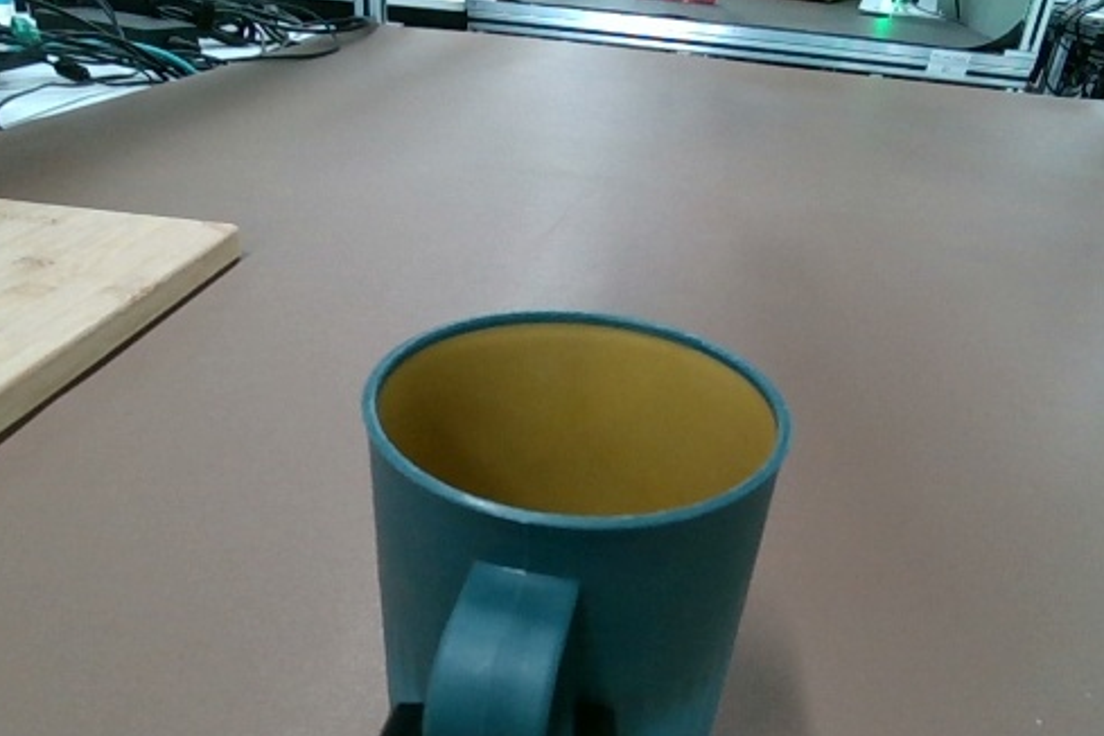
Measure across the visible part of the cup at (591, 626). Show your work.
Real span ~ 6.8 cm
Opposite edges: (387, 645), (738, 614)
Apparent span = sqrt((738 - 387)**2 + (645 - 614)**2) = 352 px
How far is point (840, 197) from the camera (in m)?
0.663
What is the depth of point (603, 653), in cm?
15.0
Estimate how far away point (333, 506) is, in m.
0.285
